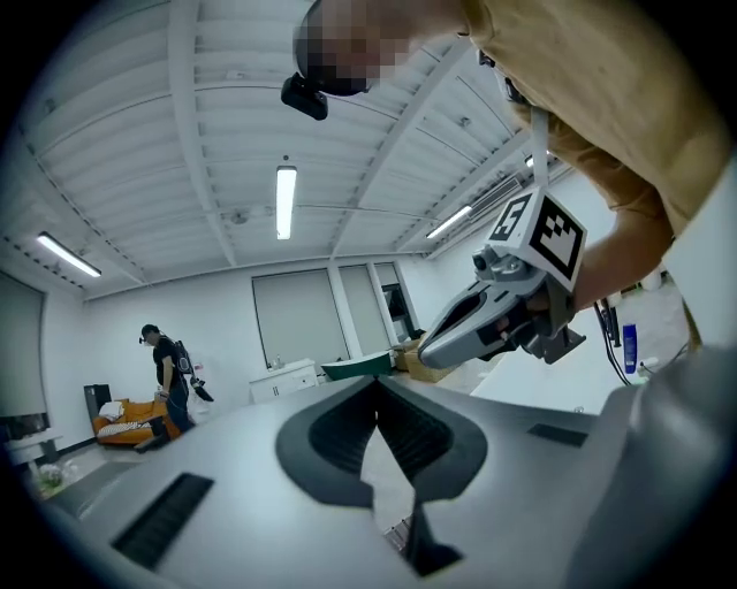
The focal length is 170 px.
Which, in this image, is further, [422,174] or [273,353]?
[273,353]

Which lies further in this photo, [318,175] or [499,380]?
[318,175]

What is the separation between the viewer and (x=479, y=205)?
10.001 feet

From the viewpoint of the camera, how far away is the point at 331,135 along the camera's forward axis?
4.433ft

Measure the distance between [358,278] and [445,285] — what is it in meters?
2.661

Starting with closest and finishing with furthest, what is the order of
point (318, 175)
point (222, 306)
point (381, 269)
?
point (318, 175) → point (222, 306) → point (381, 269)

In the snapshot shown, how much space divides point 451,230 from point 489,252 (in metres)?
4.685

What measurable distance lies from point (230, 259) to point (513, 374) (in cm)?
379.6

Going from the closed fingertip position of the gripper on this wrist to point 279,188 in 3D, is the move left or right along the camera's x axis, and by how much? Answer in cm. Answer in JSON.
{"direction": "left", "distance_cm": 91.4}

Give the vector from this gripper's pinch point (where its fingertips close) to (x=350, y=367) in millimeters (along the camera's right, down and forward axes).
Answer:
(-340, 1106, 2421)

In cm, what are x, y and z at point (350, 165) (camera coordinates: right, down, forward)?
(-25.8, -151.9, 179.2)

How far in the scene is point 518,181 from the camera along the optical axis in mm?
2523

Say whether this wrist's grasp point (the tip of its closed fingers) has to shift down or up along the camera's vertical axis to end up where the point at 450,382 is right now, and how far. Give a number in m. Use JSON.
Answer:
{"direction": "down", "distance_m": 1.173}

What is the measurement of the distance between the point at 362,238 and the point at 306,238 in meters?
1.157

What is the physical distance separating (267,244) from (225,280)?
1.101 m

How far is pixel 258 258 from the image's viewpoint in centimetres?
286.9

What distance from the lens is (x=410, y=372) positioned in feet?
8.830

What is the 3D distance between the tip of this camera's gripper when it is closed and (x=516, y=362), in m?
1.493

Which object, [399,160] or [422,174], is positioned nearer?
[399,160]

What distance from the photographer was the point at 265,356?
2.698 meters

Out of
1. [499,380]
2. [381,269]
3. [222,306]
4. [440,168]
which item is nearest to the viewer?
[499,380]

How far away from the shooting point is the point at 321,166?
1688 millimetres

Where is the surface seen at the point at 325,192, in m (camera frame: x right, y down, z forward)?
(-0.629, -1.338, 2.101)

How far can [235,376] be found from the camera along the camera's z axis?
230.3 cm

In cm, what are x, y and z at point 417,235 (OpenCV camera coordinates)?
(100.0, -126.8, 368.4)

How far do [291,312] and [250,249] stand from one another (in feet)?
4.538

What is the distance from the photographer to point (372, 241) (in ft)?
12.462
